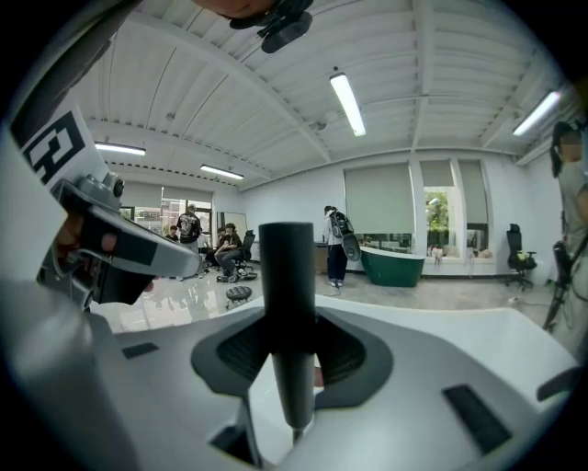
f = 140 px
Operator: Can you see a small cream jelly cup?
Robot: no
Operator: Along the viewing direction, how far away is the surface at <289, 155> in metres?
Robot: 3.11 m
